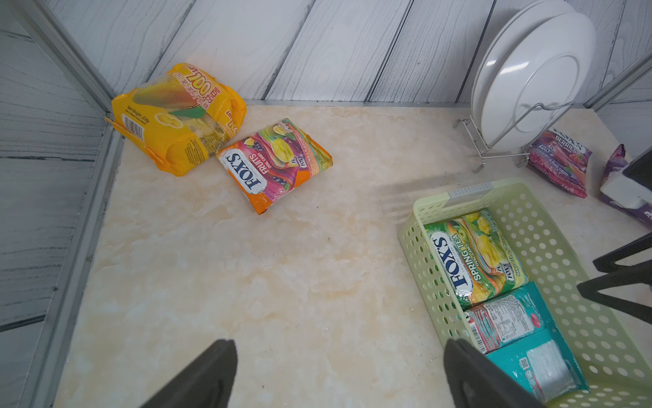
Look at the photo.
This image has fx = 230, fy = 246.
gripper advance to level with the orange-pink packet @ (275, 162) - 12.4 inches
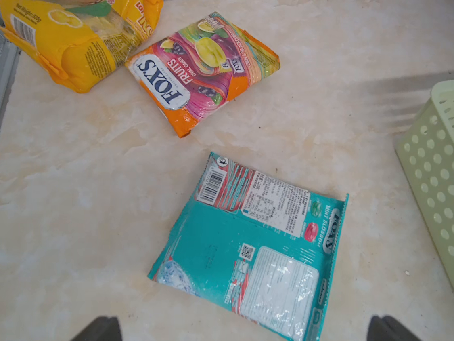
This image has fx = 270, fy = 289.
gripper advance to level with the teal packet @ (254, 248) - 5.2 inches
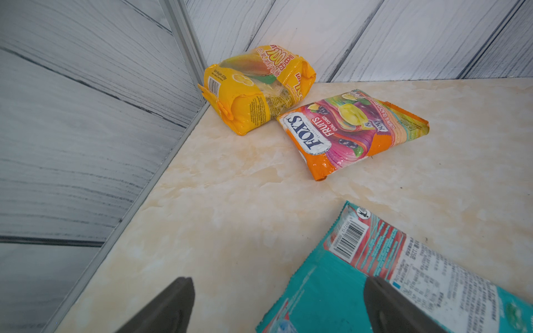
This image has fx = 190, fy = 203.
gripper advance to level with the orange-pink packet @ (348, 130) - 6.8 inches
